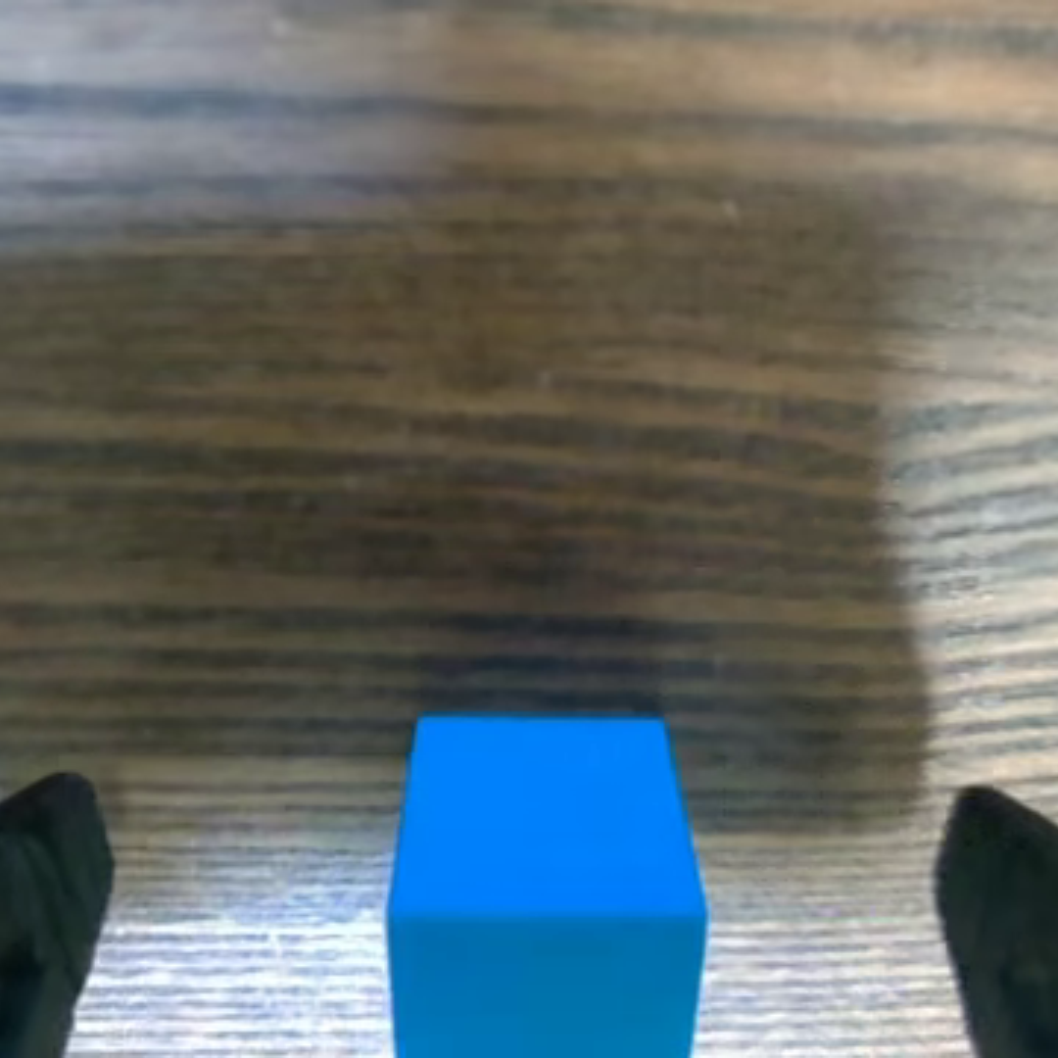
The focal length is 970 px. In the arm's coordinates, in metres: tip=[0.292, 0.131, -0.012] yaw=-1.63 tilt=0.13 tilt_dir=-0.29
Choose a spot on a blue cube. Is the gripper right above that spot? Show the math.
Blue cube: pixel (545, 915)
Going straight down, the gripper lands at: (521, 834)
Gap right in the picture ≈ 0.001 m
Gap up in the picture ≈ 0.011 m (measured parallel to the ground, though from here the point appears below the landing spot)
Picture right, in the arm's axes = (cos(yaw), sin(yaw)) = (cos(-1.63), sin(-1.63)) = (-0.059, -0.998)
Picture up, in the arm's axes = (-sin(yaw), cos(yaw)) = (0.998, -0.059)
Move = gap right × picture right + gap up × picture up = 0.001 × (-0.059, -0.998) + 0.011 × (0.998, -0.059) = (0.011, -0.002) m
Goal = tip + move = (0.292, 0.131) + (0.011, -0.002) = (0.303, 0.129) m
Distance to move = √(0.011² + (-0.002)²) = 0.011 m
Lined up (within 0.02 m)? 0.011 < 0.02, so yes
